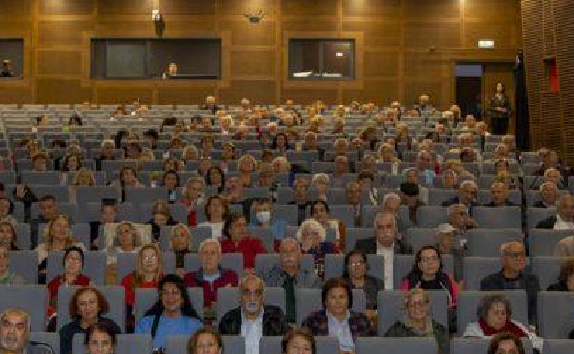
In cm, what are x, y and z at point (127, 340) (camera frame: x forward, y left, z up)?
(384, 71, -73)

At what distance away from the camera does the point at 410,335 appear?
4.36 m

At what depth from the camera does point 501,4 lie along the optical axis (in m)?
15.7

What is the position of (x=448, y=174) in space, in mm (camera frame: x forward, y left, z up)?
(8275, -1460, 13)

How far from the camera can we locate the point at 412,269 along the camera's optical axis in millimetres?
5260

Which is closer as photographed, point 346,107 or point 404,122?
point 404,122

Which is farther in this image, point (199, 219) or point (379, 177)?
point (379, 177)

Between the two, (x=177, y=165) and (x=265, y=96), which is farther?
(x=265, y=96)

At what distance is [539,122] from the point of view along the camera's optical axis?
45.7 ft

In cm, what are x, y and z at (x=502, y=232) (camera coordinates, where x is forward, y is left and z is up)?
(643, -152, -40)

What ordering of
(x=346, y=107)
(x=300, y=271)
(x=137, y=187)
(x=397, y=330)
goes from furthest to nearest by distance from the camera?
1. (x=346, y=107)
2. (x=137, y=187)
3. (x=300, y=271)
4. (x=397, y=330)

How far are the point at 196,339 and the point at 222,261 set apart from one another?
191 centimetres

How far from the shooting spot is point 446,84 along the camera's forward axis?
623 inches

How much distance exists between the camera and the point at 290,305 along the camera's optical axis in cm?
496

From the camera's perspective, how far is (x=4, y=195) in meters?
7.13

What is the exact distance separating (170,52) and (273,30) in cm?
185

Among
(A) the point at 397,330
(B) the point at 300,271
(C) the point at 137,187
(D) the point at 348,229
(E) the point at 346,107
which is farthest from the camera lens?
(E) the point at 346,107

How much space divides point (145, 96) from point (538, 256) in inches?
412

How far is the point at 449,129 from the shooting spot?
12.2 meters

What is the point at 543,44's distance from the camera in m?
13.7

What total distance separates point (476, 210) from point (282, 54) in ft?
29.2

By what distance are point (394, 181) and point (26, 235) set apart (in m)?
3.58

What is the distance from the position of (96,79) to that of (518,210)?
991 centimetres
